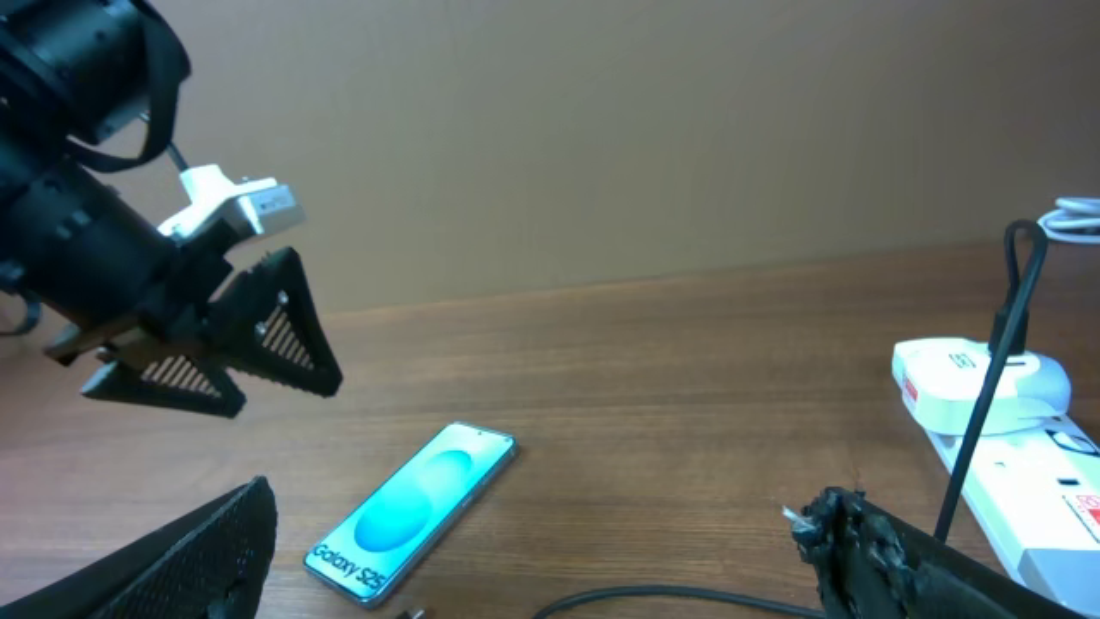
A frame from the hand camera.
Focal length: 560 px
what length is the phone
It's about 14.2 cm long.
